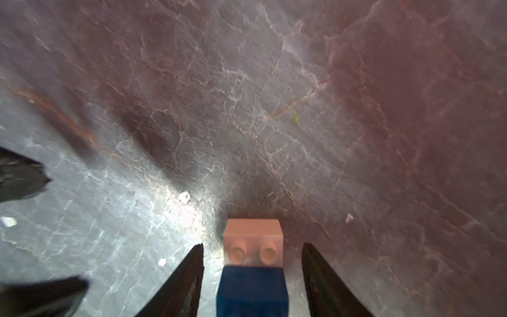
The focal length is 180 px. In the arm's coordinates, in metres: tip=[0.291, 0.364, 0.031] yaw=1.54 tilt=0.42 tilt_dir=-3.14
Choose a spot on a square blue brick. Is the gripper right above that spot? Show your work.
Square blue brick: at (252, 294)
Spot straight below the gripper: (251, 256)
Error right in the image ≈ 0.001 m
Error up in the image ≈ -0.006 m
Image right, in the arm's axes = (cos(yaw), sin(yaw)) = (cos(1.54), sin(1.54)) = (0.031, 1.000)
Image up, in the arm's axes = (-sin(yaw), cos(yaw)) = (-1.000, 0.031)
Move = error right × image right + error up × image up = 0.001 × (0.031, 1.000) + (-0.006) × (-1.000, 0.031) = (0.006, 0.001) m
Goal = tip + move = (0.291, 0.364) + (0.006, 0.001) = (0.297, 0.365) m
Length of the move = √(0.006² + 0.001²) = 0.006 m
Lined up (within 0.02 m)? 0.006 < 0.02, so yes
